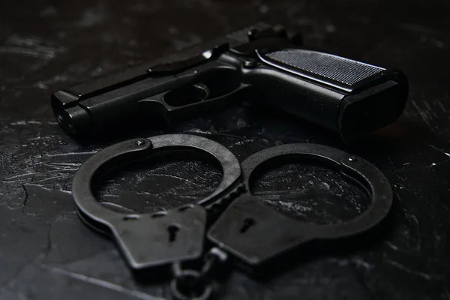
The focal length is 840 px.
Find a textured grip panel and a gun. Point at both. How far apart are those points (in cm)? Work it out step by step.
Textured grip panel: pixel (325, 65), depth ≈ 46.5 cm
Gun: pixel (238, 75), depth ≈ 48.9 cm
Difference in the image plane ≈ 4.8 cm
Depth difference = 48.9 - 46.5 = 2.4 cm
Straight-line distance = √(difference in the image plane² + depth difference²) = √(4.8² + 2.4²) = 5.4 cm
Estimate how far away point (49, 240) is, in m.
0.405
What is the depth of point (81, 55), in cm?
57.6
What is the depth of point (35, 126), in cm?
49.2
